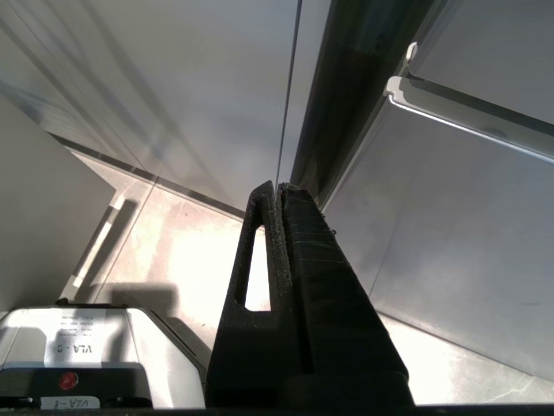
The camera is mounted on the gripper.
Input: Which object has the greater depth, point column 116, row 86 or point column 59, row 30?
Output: point column 116, row 86
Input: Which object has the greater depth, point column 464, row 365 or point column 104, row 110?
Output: point column 464, row 365
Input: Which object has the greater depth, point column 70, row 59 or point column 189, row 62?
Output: point column 70, row 59
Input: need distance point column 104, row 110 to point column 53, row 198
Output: around 7.8 inches
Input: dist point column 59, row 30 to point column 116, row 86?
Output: around 3.5 inches
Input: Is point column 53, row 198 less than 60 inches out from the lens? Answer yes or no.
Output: yes
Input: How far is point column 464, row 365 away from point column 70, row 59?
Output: around 35.1 inches
